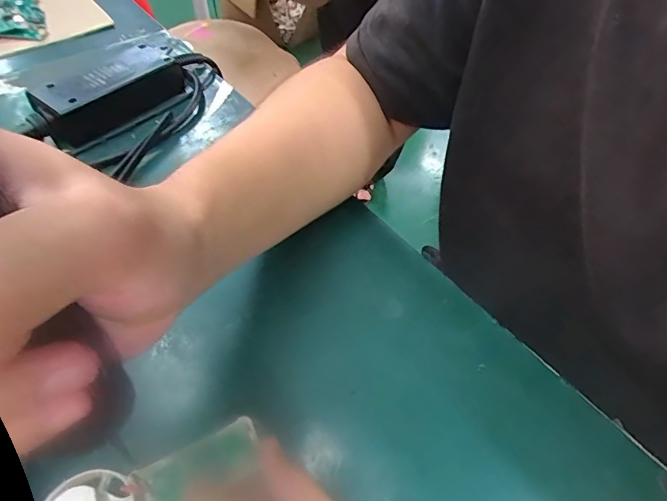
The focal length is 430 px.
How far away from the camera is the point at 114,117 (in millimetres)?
360

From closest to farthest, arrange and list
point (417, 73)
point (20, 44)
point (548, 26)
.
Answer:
point (548, 26), point (417, 73), point (20, 44)

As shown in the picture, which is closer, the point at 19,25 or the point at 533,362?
the point at 533,362

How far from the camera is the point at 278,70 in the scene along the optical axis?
1076 mm

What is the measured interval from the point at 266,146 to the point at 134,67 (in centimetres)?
23.0

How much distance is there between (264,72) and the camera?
105.1 centimetres

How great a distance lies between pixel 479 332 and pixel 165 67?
0.344 metres

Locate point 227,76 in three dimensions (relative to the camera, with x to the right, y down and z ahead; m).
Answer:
(-0.247, -0.408, 1.008)

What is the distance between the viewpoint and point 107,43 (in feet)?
1.555

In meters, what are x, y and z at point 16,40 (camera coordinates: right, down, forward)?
(-0.336, -0.223, 0.457)

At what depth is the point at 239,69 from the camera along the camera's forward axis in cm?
101.7

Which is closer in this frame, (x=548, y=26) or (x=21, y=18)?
(x=548, y=26)

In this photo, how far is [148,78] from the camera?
0.374 meters

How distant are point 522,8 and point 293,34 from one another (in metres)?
1.797

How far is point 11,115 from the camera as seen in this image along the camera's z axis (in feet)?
1.408

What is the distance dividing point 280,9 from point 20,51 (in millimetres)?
1472

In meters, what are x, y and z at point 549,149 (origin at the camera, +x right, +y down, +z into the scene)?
(0.129, -0.060, 0.258)

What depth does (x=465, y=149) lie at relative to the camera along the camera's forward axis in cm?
28.6

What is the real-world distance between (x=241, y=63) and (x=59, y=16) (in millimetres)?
412

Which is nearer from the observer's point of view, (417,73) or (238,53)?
(417,73)

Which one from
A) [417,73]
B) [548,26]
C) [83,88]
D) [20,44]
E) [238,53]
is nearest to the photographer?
[548,26]

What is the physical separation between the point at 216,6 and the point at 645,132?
1434 millimetres

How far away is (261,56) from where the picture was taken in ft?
3.362
